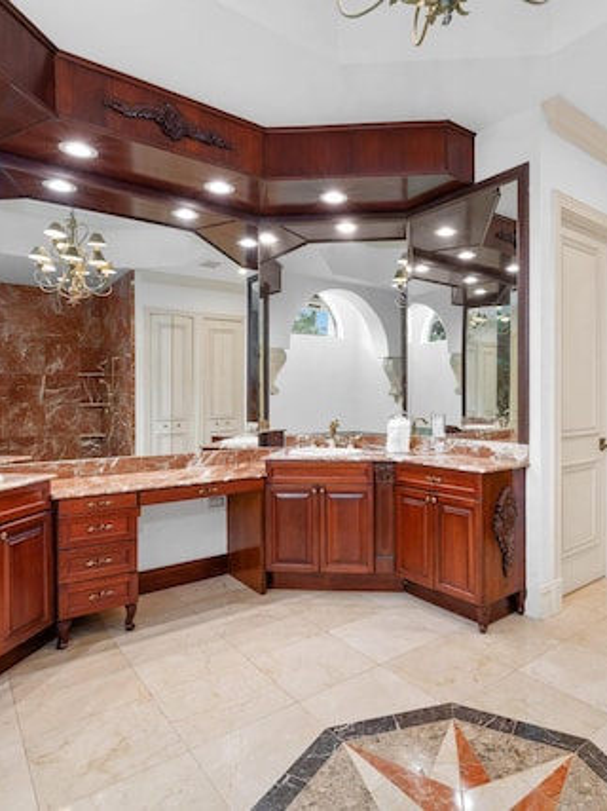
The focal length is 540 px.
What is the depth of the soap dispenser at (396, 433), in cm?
360.0
